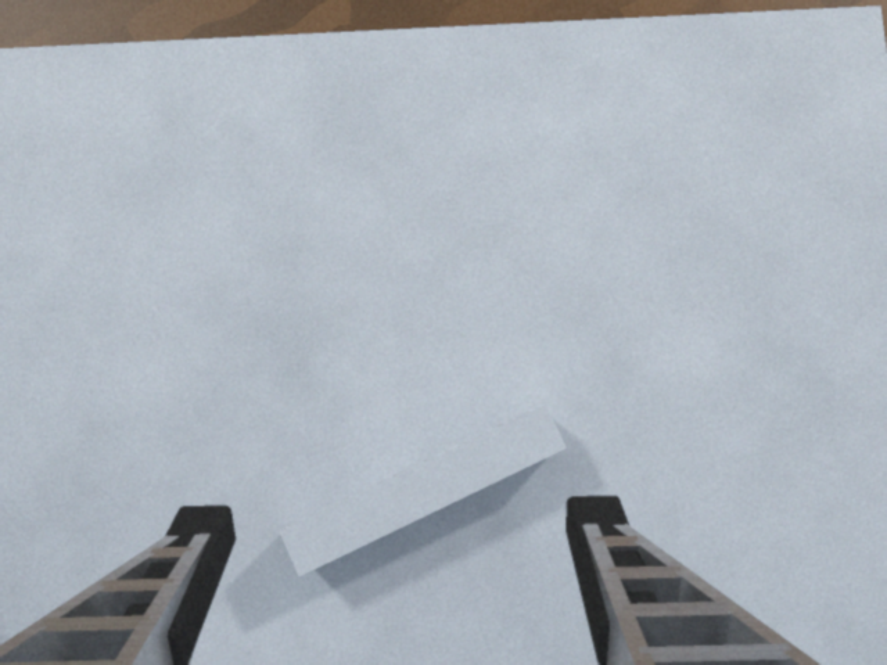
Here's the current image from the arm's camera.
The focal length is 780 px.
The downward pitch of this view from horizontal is 83 deg.
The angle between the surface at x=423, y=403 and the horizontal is 0 deg.
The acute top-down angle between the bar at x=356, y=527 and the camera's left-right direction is 25 deg.
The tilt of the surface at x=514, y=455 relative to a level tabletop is 0 deg.
